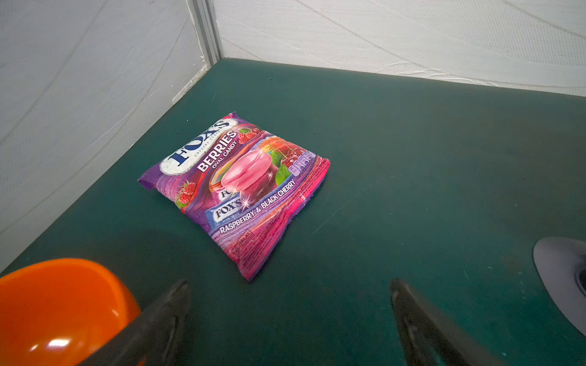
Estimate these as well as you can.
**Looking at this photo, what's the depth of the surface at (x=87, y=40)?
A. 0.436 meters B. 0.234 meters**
B

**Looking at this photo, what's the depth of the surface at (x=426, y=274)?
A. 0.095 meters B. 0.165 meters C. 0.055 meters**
B

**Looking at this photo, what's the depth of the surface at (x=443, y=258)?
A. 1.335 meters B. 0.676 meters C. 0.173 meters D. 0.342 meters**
C

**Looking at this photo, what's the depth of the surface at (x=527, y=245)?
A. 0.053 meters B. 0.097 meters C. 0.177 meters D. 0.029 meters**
C

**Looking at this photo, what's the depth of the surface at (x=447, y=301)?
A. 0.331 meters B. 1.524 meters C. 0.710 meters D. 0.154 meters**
D

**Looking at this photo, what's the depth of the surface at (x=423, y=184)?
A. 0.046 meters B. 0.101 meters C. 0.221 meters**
C

